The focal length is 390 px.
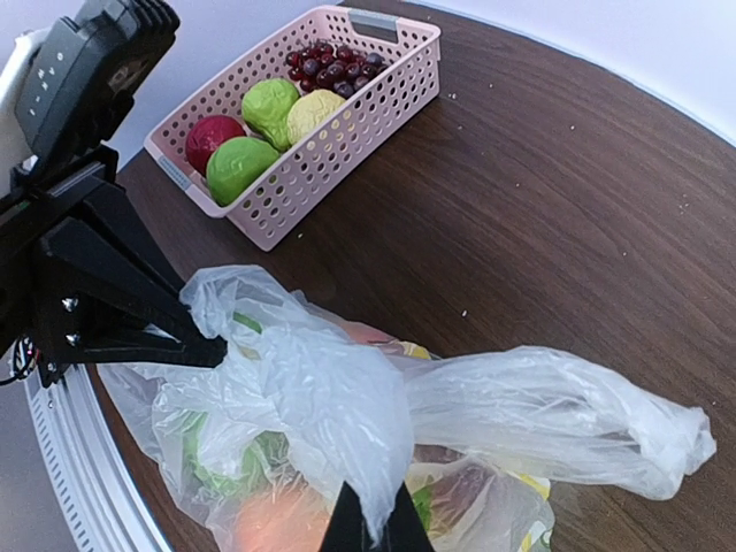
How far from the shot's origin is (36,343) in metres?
0.120

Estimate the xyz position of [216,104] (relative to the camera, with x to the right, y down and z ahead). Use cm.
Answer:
(-19.1, -20.6, 41.9)

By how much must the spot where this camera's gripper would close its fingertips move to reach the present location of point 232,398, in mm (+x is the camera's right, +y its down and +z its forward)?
(-54, -8, 42)

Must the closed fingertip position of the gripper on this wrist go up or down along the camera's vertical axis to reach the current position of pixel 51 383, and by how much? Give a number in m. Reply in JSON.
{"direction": "down", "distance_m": 0.082}

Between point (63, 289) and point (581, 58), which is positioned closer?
point (63, 289)

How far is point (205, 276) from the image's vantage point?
132 mm

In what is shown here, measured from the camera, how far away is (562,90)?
0.383 m

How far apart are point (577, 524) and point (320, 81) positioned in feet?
1.590

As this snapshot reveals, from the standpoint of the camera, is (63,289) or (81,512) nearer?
(63,289)

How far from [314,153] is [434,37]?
0.175 metres

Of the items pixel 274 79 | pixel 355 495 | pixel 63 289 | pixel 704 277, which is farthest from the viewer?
pixel 274 79

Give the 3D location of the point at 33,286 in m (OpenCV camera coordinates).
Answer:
(-0.119, 0.005, 0.100)

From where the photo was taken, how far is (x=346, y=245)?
34.9cm

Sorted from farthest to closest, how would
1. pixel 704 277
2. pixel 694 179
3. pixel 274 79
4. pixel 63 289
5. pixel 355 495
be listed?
1. pixel 274 79
2. pixel 694 179
3. pixel 704 277
4. pixel 63 289
5. pixel 355 495

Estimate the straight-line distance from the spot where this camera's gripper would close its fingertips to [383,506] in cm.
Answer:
2.2

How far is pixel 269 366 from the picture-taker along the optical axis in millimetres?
115

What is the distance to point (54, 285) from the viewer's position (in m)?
0.102

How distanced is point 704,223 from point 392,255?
30.5 centimetres

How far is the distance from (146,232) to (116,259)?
0.064 ft

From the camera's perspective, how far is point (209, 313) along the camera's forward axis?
12.8 cm

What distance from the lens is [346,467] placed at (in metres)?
0.076

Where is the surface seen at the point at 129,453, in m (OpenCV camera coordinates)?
(-0.237, 0.175, 0.300)

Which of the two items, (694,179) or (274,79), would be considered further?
(274,79)

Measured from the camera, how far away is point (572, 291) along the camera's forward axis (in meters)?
0.284

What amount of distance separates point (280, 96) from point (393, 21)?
6.01 inches

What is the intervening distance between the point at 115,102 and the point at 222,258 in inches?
11.50

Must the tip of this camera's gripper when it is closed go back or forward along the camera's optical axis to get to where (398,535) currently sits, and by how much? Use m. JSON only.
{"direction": "back", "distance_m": 0.031}
